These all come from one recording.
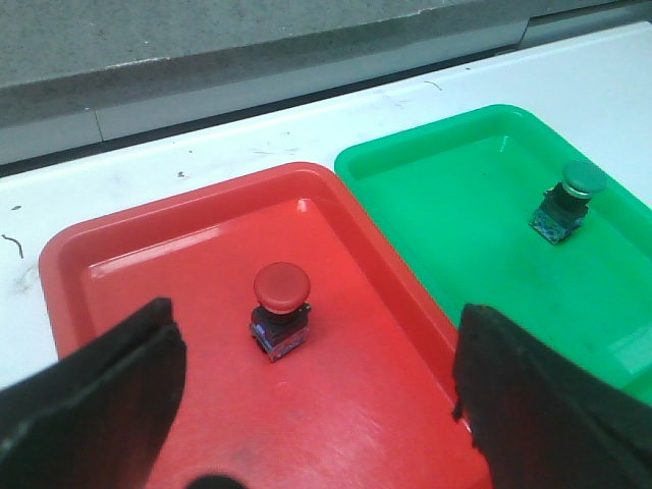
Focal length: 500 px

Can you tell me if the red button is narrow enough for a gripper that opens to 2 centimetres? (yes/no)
No

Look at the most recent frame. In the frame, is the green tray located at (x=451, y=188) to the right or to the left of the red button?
right

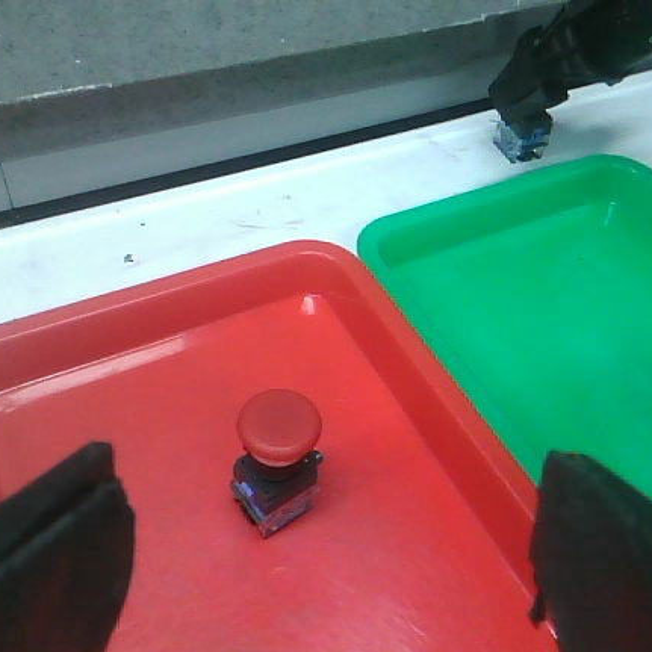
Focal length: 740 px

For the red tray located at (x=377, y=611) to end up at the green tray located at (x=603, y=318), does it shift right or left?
right

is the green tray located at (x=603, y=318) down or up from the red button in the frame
up

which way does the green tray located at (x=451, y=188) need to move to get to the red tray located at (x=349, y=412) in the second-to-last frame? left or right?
left

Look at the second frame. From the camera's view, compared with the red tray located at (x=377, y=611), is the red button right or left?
left

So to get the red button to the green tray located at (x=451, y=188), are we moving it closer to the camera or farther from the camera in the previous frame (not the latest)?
farther

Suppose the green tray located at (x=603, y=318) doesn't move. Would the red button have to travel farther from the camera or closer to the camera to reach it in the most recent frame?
farther

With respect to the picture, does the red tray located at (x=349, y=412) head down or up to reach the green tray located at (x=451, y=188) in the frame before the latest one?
up

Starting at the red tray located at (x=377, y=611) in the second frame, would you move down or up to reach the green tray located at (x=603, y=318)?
up

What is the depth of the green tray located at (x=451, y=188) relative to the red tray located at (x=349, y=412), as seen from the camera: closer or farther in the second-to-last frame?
farther

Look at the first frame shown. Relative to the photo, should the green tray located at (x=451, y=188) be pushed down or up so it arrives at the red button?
down

